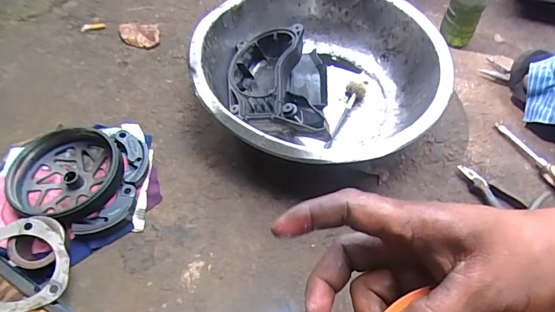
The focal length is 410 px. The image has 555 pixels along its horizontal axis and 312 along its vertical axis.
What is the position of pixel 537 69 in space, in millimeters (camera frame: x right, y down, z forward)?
(396, -131, 590)

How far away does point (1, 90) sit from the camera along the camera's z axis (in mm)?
693

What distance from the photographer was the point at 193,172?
58.6 centimetres

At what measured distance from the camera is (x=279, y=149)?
48.9 centimetres

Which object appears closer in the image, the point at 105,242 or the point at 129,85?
the point at 105,242

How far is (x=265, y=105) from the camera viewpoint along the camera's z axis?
62.2cm

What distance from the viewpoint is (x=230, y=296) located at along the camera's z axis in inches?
18.83

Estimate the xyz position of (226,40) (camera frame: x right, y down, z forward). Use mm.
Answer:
(-78, -180, 662)

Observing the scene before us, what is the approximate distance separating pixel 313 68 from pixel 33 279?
0.50 metres

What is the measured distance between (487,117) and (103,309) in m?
0.62

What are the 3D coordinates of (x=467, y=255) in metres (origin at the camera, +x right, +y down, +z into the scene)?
(0.088, 0.046, 0.178)

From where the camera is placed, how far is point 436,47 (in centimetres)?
58.2

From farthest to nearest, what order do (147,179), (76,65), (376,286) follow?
(76,65) → (147,179) → (376,286)

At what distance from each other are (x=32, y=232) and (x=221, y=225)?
208mm

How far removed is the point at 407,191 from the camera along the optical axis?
0.56 meters

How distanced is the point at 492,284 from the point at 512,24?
0.80m

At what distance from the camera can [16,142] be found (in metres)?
0.62

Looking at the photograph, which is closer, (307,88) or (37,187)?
(37,187)

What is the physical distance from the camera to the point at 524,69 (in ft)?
2.05

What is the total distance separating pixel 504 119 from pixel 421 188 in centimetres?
20.7

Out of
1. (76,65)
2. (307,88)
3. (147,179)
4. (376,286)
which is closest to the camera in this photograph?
(376,286)

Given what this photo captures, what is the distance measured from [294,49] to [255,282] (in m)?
0.34
